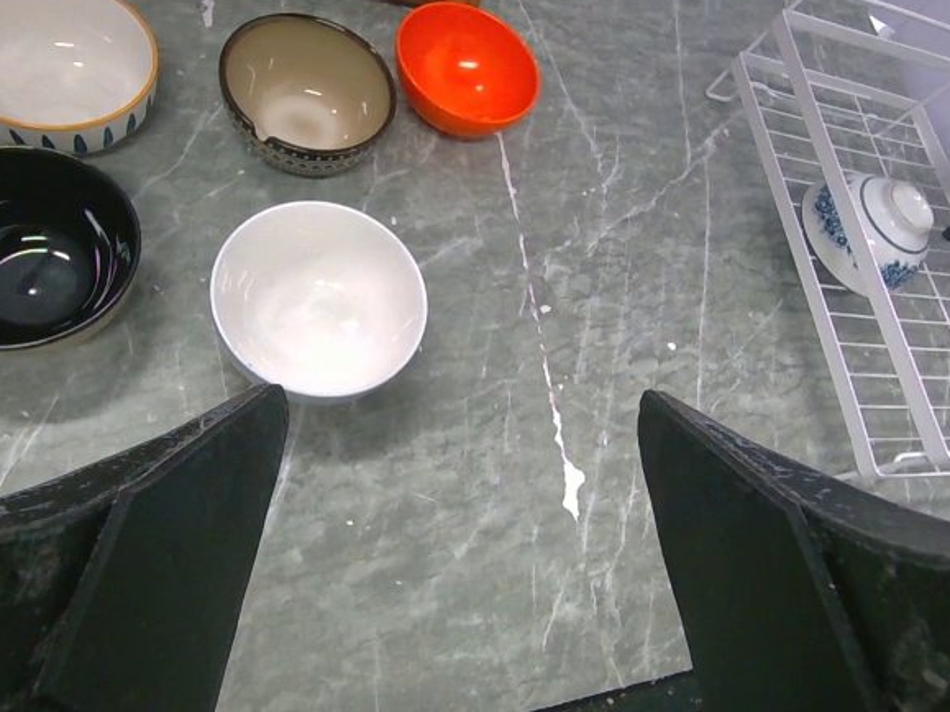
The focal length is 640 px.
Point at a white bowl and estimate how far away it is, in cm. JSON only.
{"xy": [315, 292], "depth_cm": 40.2}
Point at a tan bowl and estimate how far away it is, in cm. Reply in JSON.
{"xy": [309, 89], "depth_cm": 45.4}
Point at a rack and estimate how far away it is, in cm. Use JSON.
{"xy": [812, 105], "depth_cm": 51.7}
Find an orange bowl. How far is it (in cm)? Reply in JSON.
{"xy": [470, 76], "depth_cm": 51.1}
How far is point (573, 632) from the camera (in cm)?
39.5
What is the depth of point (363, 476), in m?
0.386
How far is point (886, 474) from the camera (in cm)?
46.2
